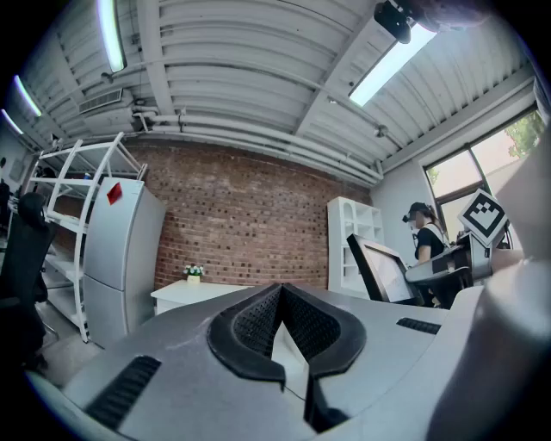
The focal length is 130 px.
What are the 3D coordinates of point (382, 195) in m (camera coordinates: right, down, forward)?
(1.992, -0.469, 2.091)

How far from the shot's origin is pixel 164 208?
115.0cm

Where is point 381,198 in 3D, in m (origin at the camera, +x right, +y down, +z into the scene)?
(1.974, -0.402, 2.101)

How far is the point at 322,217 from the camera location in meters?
1.87

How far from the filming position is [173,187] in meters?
1.32

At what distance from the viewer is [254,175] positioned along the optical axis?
168.8 cm

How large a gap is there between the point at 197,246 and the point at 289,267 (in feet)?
3.60

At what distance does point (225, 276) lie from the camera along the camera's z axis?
1298mm

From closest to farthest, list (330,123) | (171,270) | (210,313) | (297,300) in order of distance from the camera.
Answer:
(210,313), (297,300), (171,270), (330,123)

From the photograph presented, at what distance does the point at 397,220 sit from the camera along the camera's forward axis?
1734 mm

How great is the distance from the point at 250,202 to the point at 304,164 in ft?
3.64

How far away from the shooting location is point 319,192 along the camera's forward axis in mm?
1975

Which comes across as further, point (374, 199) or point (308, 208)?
point (374, 199)

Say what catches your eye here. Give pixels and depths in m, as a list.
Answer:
- desk (185,293): 0.801 m

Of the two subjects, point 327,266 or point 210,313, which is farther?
point 327,266

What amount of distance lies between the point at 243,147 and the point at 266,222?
115.0 cm

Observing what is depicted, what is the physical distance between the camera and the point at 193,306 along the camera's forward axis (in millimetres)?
62

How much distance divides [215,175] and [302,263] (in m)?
1.58
